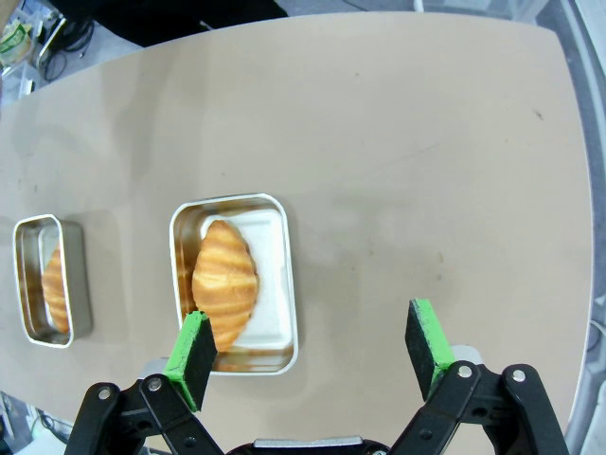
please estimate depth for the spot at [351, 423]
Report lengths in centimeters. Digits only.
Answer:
37.7
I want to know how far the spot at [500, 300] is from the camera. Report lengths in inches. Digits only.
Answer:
13.9
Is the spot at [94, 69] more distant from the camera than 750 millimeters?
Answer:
no
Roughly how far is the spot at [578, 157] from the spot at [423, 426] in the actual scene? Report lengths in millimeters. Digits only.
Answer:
446
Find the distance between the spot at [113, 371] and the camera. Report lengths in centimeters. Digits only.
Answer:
42.2
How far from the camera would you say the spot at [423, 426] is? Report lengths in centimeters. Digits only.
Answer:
6.8
